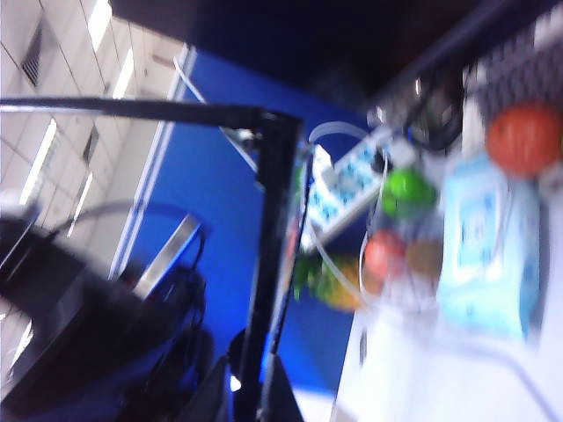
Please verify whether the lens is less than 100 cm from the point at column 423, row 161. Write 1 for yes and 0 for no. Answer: 1
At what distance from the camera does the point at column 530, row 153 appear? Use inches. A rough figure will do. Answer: 16 in
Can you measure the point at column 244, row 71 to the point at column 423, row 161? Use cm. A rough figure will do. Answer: 39 cm
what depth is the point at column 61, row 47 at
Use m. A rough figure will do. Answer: 4.18 m
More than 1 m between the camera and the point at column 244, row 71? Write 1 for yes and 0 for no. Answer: 0
